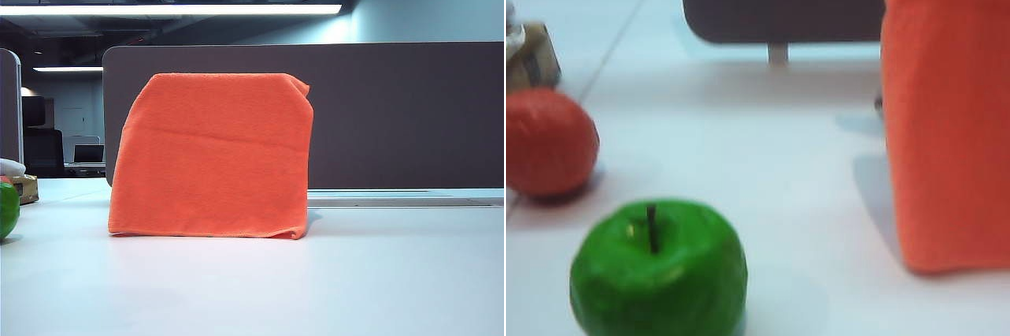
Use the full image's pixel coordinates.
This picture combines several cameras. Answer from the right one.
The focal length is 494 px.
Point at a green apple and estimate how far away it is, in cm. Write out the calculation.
Location: (660, 287)
Edge pixels: (569, 291), (746, 291)
Size in pixels = 746 - 569 = 177 px
Physical size ≈ 7.6 cm
Distance = focal length · physical size / size in pixels = 494 · 7.6 / 177 = 21.2 cm
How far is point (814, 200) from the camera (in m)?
0.369
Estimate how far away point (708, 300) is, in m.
0.216
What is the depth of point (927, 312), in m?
0.282
